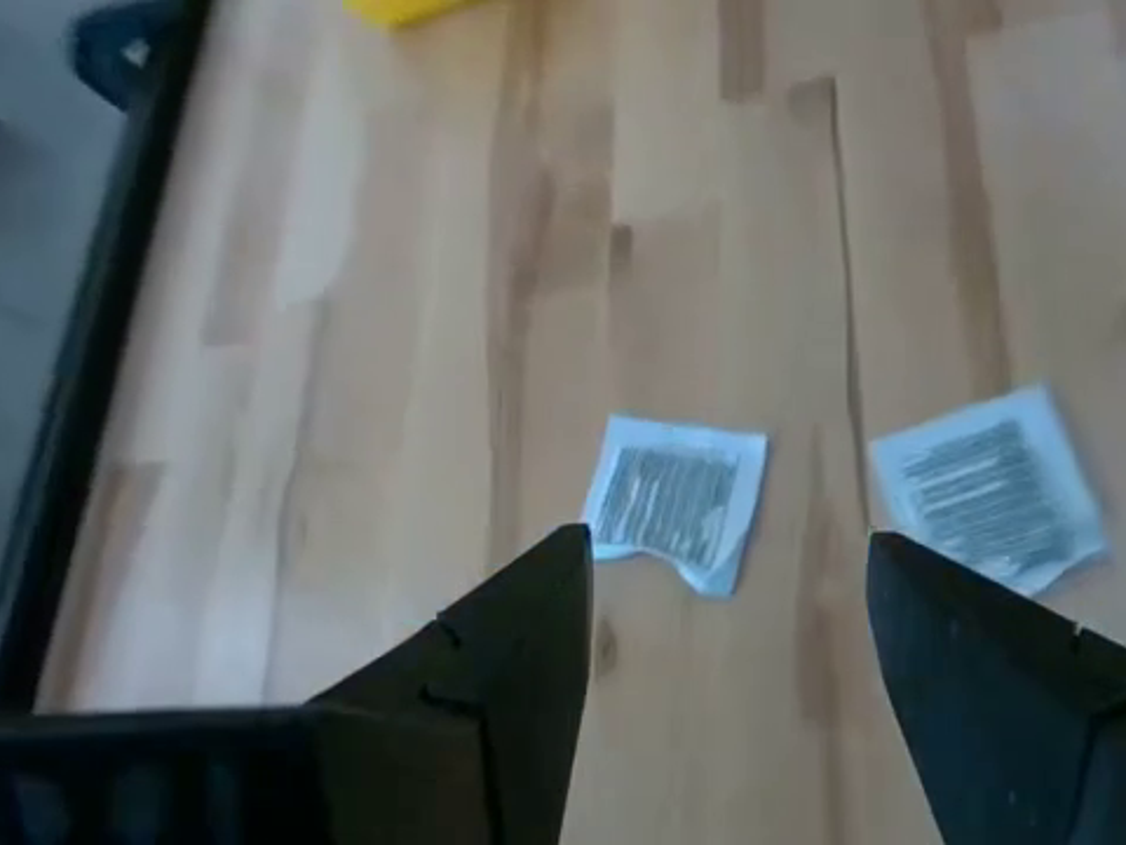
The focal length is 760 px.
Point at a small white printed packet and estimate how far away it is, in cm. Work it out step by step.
Position in the image: (674, 491)
Opposite edges: (657, 556), (691, 424)
Size in the image = √((691 − 657)² + (556 − 424)²) = 136 px
True size ≈ 4.4 cm
Distance from the camera = focal length × true size ÷ size in the image = 760 × 4.4 ÷ 136 = 24.6 cm
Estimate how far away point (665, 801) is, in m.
0.219
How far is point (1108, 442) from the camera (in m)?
0.204
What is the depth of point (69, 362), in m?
0.367
